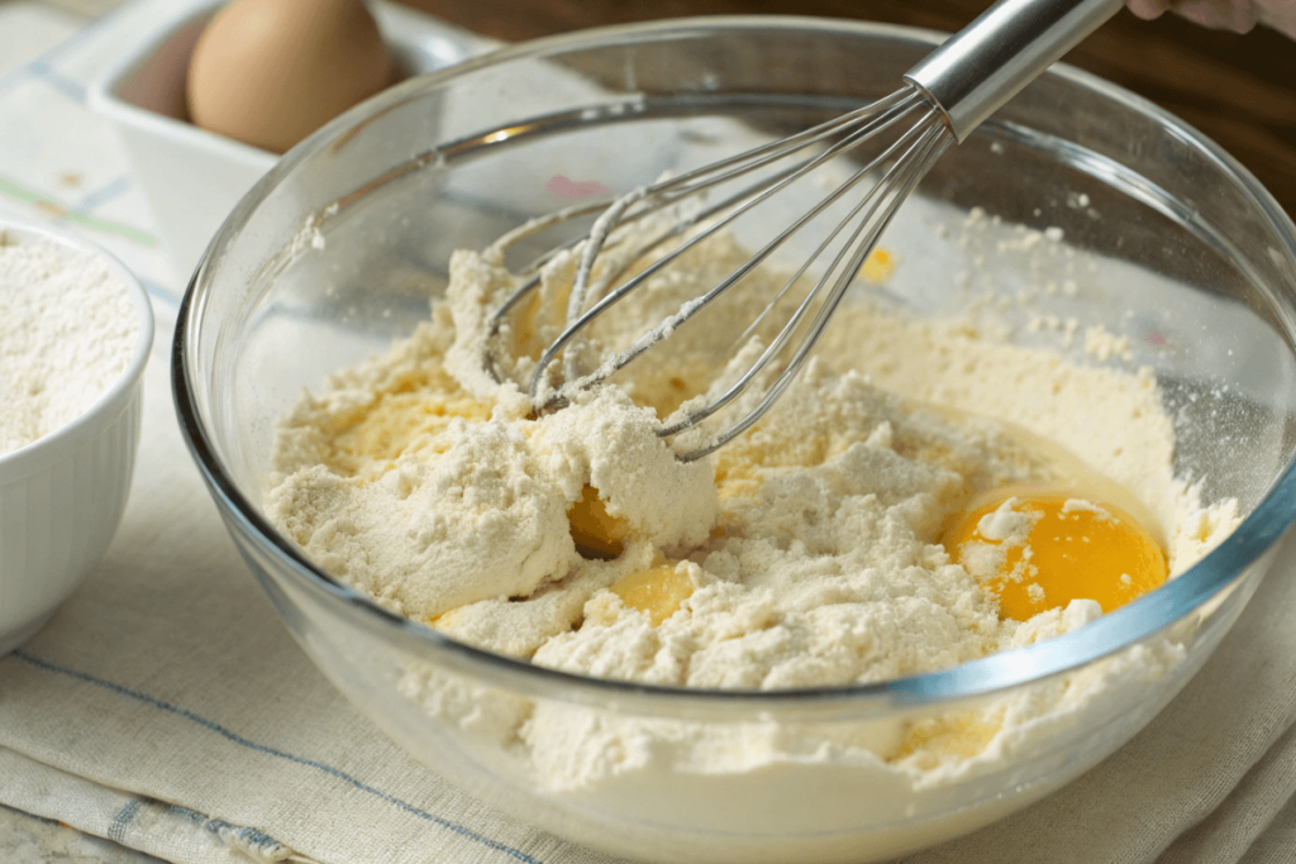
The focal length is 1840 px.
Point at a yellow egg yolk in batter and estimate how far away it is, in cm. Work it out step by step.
Pixel: (1054, 550)
Edges: (942, 538), (1166, 566)
Size in pixels = sqrt((1166 - 942)^2 + (566 - 538)^2) = 226 px
Physical size ≈ 4.3 cm
Distance = focal length * physical size / size in pixels = 1840 * 4.3 / 226 = 35.0 cm
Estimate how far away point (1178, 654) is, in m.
0.30
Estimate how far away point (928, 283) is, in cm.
42.8
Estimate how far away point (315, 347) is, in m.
0.39
